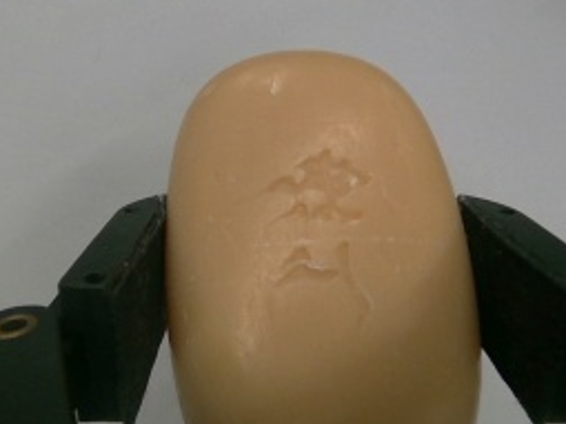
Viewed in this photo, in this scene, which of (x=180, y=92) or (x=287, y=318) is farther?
(x=180, y=92)

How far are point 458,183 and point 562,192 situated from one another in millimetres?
43

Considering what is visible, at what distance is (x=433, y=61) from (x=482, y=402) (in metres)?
0.15

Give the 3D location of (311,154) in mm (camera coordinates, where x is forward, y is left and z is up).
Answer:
(82, -5, 10)

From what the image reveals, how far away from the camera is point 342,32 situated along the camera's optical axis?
0.762 ft

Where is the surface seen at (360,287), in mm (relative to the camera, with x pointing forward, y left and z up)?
(75, -12, -12)

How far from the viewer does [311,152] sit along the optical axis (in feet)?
0.27

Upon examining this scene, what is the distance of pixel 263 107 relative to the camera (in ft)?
0.28

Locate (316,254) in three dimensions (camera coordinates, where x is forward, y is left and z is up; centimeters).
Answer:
(7.6, -0.5, -0.7)

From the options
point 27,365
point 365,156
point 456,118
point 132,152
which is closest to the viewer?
point 27,365

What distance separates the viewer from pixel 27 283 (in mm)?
167

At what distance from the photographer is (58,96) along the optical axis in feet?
0.66

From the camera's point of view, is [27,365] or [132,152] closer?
[27,365]

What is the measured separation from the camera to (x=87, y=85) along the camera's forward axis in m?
0.21

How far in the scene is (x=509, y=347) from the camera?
81 mm

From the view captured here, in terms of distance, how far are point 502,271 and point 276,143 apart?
0.04 meters

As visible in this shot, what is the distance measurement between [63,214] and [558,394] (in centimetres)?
16.6

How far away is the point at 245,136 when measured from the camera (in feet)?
0.28

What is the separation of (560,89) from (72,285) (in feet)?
0.77

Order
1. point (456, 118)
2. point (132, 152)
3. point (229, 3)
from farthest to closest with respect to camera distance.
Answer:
point (229, 3) → point (456, 118) → point (132, 152)

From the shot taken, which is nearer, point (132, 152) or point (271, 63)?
point (271, 63)

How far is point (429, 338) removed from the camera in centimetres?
7.5
